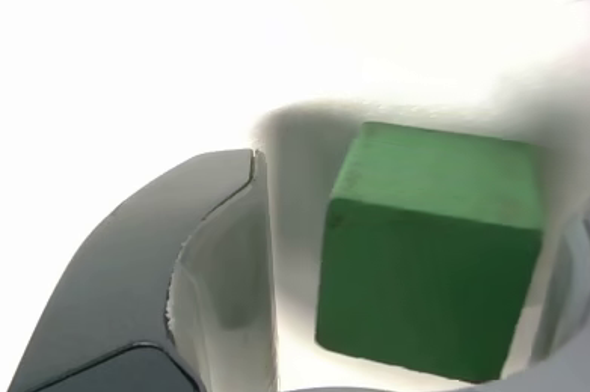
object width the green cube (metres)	0.038
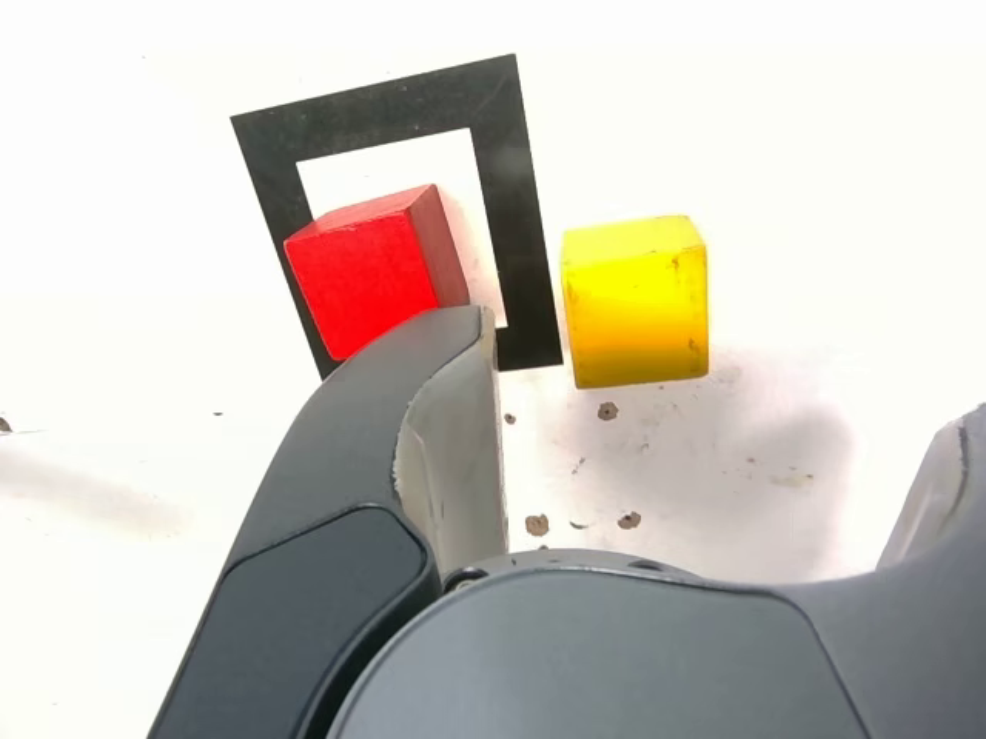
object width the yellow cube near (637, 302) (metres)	0.039
